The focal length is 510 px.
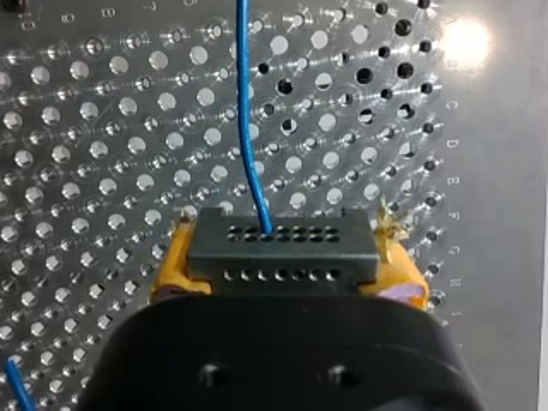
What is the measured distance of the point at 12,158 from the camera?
0.297 meters

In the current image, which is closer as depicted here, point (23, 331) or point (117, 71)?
point (117, 71)

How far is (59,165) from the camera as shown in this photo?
0.297 meters

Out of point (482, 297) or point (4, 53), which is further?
point (482, 297)

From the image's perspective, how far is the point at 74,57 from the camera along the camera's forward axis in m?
0.280

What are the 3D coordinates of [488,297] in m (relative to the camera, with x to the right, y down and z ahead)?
(0.132, 0.056, 0.314)

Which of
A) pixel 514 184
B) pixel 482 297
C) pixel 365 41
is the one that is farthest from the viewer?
pixel 482 297

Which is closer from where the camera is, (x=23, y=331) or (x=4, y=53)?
(x=4, y=53)

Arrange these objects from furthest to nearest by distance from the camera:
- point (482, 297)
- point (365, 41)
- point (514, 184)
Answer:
1. point (482, 297)
2. point (514, 184)
3. point (365, 41)

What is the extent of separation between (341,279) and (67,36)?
22.6cm

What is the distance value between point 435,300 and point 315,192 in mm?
103

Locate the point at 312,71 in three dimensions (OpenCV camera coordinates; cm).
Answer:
(2.1, -7.2, 27.8)

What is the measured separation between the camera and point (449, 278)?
31.1cm

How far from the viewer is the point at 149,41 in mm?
276

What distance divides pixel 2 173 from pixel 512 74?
288 millimetres

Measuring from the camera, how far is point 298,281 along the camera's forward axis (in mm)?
120

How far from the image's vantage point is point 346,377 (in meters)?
0.075

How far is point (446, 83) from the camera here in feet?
0.912

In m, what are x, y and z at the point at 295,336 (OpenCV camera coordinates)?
(0.003, 0.021, 0.081)

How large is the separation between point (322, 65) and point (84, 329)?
21.7 centimetres

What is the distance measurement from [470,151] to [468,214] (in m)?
0.037

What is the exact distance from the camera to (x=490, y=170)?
291 mm

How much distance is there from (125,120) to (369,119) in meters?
0.135
